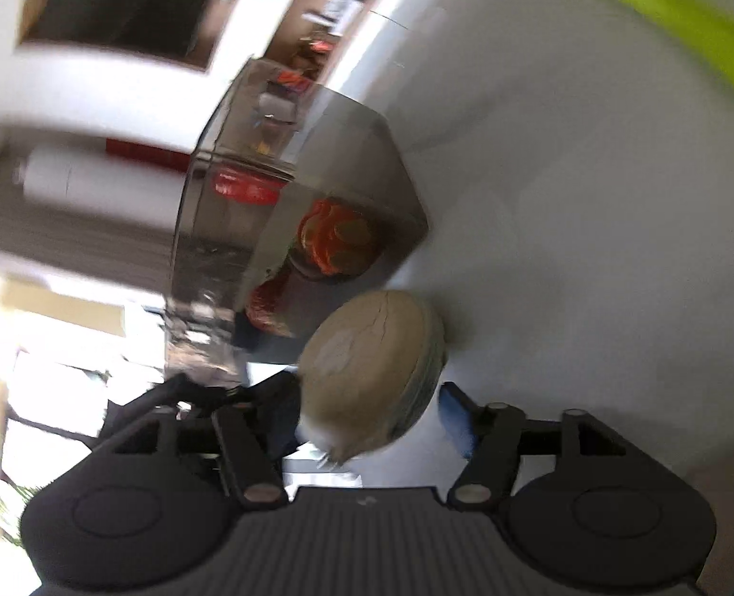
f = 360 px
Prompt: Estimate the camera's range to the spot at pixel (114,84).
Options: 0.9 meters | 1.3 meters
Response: 1.3 meters

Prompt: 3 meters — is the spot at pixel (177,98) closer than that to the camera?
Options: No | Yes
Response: Yes

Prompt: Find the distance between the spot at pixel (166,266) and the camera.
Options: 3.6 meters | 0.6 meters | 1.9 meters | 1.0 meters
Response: 1.9 meters

